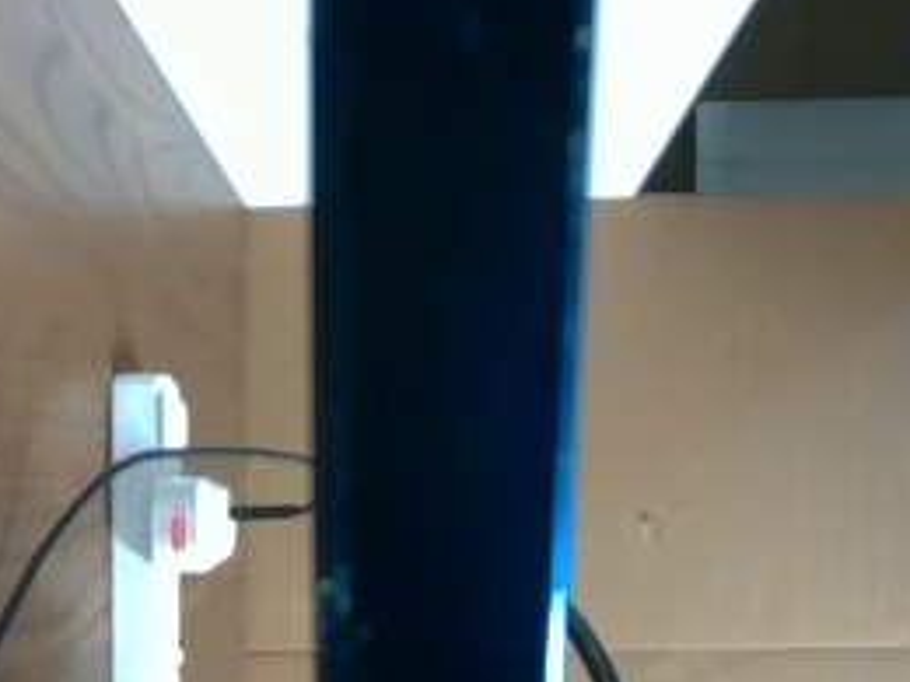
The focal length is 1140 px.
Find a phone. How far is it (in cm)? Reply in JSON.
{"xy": [460, 382], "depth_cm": 5.1}
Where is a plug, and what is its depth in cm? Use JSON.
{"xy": [194, 515], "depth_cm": 59.1}
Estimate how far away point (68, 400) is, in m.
0.54
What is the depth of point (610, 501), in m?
1.01
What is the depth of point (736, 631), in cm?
100.2
